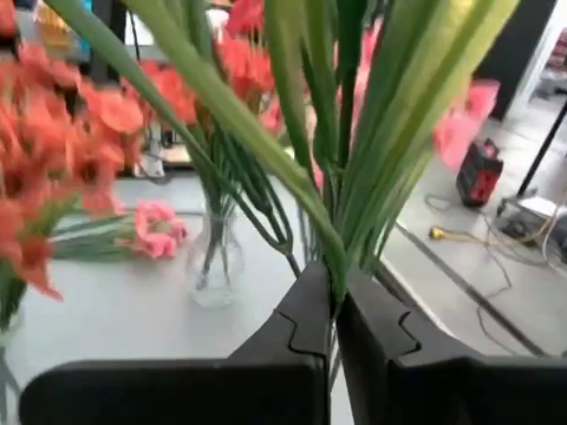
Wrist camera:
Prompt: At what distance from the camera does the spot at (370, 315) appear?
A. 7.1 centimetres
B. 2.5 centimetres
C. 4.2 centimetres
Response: A.

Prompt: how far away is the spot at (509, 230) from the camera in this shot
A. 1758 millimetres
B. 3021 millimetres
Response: B.

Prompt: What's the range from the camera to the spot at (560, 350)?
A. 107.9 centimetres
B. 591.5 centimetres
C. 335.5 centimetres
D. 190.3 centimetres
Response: D.

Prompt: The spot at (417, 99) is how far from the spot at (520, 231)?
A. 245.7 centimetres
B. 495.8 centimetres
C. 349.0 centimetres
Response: C.

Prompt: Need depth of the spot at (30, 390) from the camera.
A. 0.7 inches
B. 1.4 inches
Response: B.

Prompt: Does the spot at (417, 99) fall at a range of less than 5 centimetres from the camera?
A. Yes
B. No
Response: B.

